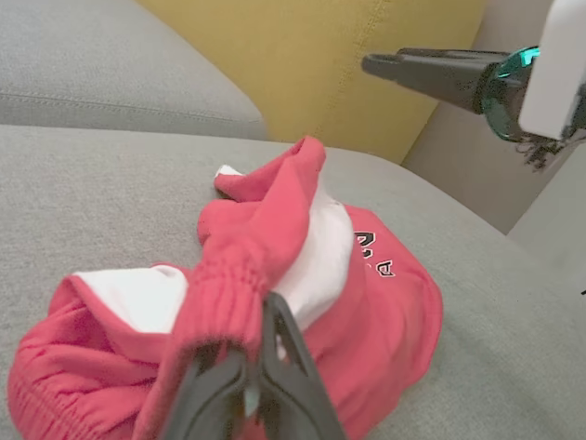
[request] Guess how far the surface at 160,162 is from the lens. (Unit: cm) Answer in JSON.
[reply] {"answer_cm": 36.0}
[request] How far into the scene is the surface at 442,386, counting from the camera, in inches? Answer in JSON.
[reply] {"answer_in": 11.1}
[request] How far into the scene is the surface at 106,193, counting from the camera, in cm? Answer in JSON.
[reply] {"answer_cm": 29.3}
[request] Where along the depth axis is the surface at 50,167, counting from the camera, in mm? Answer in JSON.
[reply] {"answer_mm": 294}
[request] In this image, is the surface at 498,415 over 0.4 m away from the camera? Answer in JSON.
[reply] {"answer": false}
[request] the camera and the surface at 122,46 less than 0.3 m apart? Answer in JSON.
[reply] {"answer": false}
